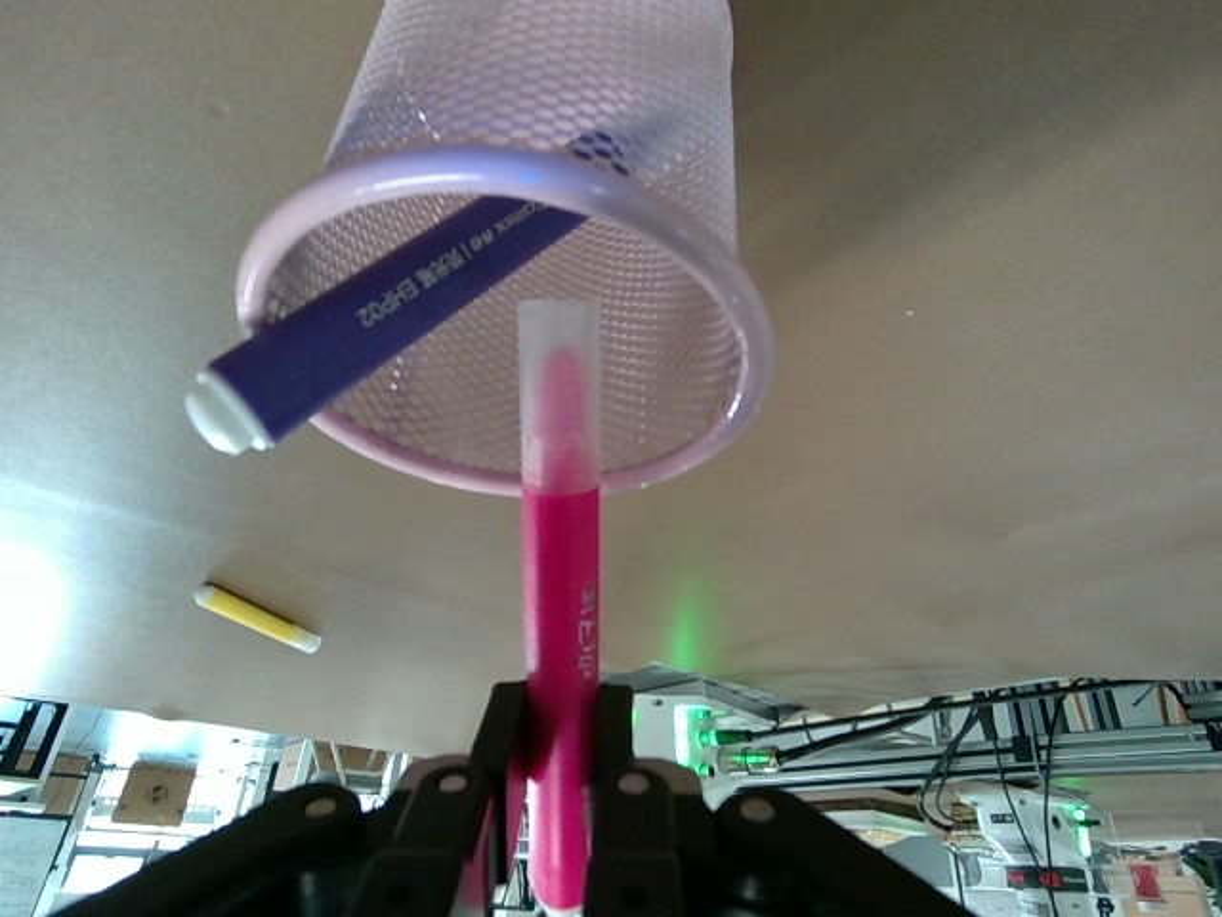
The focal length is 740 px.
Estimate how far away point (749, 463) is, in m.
0.339
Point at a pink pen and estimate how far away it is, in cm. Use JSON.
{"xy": [558, 333], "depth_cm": 12.6}
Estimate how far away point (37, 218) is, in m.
0.227
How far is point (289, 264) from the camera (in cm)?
11.1
